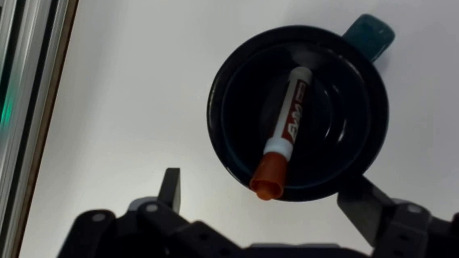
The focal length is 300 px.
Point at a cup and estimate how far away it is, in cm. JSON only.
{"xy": [343, 128], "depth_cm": 20.4}
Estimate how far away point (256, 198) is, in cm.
27.8
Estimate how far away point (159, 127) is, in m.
0.293
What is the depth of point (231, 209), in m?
0.284
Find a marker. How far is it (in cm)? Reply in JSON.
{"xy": [267, 181], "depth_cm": 16.6}
